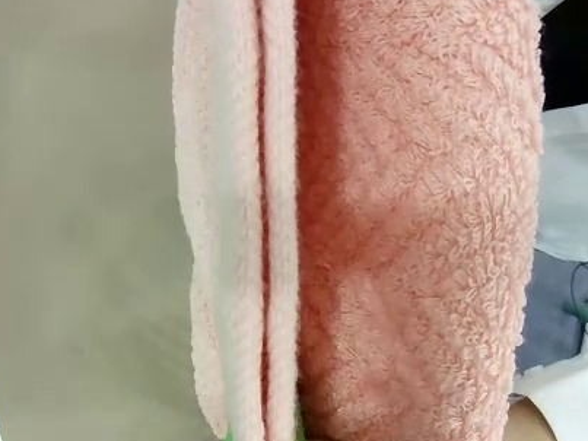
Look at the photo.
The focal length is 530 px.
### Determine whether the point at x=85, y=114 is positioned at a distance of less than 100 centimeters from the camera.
Yes.

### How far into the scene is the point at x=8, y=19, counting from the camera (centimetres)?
45.9 centimeters.

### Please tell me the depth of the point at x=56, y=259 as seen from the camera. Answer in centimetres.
50.5 centimeters.

